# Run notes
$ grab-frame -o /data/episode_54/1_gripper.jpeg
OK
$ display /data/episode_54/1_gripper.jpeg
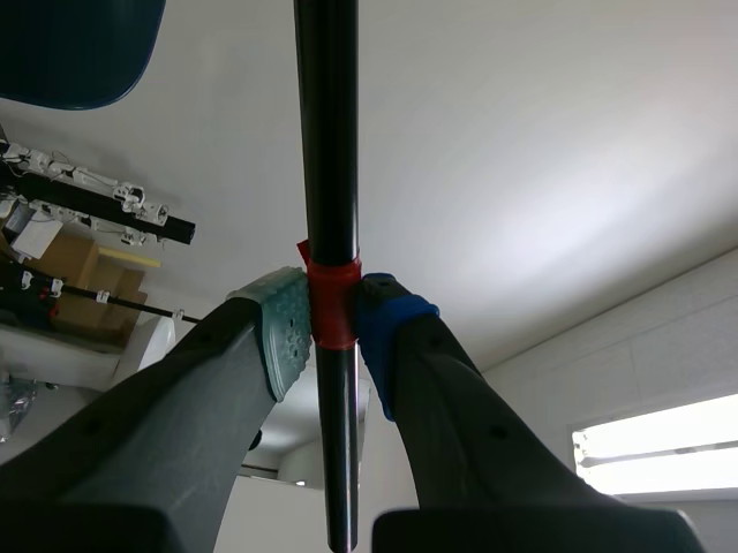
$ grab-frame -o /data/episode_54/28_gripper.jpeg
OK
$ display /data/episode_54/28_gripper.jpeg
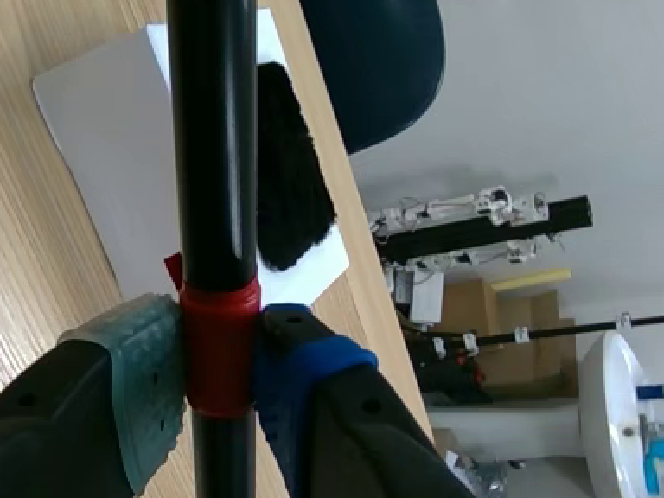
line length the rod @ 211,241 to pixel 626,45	1.71 metres.
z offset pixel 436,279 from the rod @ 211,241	2.21 metres.
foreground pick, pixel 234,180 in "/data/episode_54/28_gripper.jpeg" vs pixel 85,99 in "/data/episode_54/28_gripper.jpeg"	Pixel 234,180 in "/data/episode_54/28_gripper.jpeg".
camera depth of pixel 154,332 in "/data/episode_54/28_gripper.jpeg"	0.11 metres.
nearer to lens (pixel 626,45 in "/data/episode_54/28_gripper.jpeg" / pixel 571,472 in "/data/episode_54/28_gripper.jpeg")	Pixel 626,45 in "/data/episode_54/28_gripper.jpeg".
